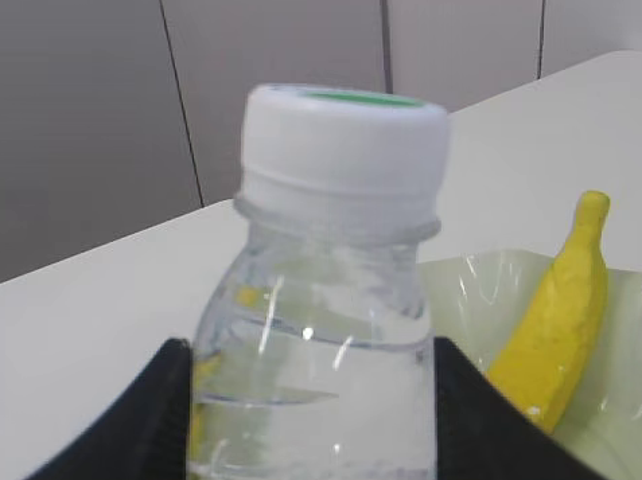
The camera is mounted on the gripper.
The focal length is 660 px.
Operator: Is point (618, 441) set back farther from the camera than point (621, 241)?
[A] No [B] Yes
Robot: A
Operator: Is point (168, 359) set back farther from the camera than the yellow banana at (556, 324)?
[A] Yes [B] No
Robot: B
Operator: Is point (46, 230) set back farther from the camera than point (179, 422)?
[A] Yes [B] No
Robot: A
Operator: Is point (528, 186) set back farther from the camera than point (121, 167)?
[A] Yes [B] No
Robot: B
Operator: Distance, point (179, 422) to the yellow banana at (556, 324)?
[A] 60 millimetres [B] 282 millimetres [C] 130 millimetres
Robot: B
